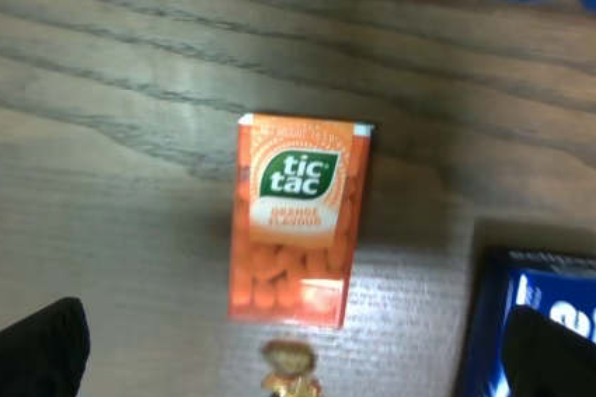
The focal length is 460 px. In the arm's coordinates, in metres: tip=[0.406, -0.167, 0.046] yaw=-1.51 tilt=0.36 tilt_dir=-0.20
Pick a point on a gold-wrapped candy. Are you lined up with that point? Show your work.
Gold-wrapped candy: at (292, 385)
Going straight down, the gripper lands at: (281, 265)
Offset right in the picture ≈ 0.004 m
Offset up in the picture ≈ -0.043 m
Picture right, in the arm's axes = (cos(yaw), sin(yaw)) = (cos(-1.51), sin(-1.51)) = (0.061, -0.998)
Picture up, in the arm's axes = (-sin(yaw), cos(yaw)) = (0.998, 0.061)
Move = offset right × picture right + offset up × picture up = 0.004 × (0.061, -0.998) + (-0.043) × (0.998, 0.061) = (-0.043, -0.007) m
Goal = tip + move = (0.406, -0.167) + (-0.043, -0.007) = (0.363, -0.174) m
Length of the move = √((-0.043)² + (-0.007)²) = 0.044 m
Lined up (within 0.02 m)? 0.044 ≥ 0.02, so no
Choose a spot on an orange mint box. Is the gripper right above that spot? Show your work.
Orange mint box: at (303, 219)
Going straight down, the gripper lands at: (281, 265)
Offset right in the picture ≈ 0.007 m
Offset up in the picture ≈ 0.015 m
Picture right, in the arm's axes = (cos(yaw), sin(yaw)) = (cos(-1.51), sin(-1.51)) = (0.061, -0.998)
Picture up, in the arm's axes = (-sin(yaw), cos(yaw)) = (0.998, 0.061)
Move = offset right × picture right + offset up × picture up = 0.007 × (0.061, -0.998) + 0.015 × (0.998, 0.061) = (0.015, -0.006) m
Goal = tip + move = (0.406, -0.167) + (0.015, -0.006) = (0.421, -0.173) m
Length of the move = √(0.015² + (-0.006)²) = 0.016 m
Lined up (within 0.02 m)? 0.016 < 0.02, so yes
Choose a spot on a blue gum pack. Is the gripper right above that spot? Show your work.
Blue gum pack: at (578, 293)
Going straight down, the gripper lands at: (281, 265)
Offset right in the picture ≈ 0.084 m
Offset up in the picture ≈ -0.004 m
Picture right, in the arm's axes = (cos(yaw), sin(yaw)) = (cos(-1.51), sin(-1.51)) = (0.061, -0.998)
Picture up, in the arm's axes = (-sin(yaw), cos(yaw)) = (0.998, 0.061)
Move = offset right × picture right + offset up × picture up = 0.084 × (0.061, -0.998) + (-0.004) × (0.998, 0.061) = (0.001, -0.084) m
Goal = tip + move = (0.406, -0.167) + (0.001, -0.084) = (0.407, -0.251) m
Length of the move = √(0.001² + (-0.084)²) = 0.084 m
Lined up (within 0.02 m)? 0.084 ≥ 0.02, so no
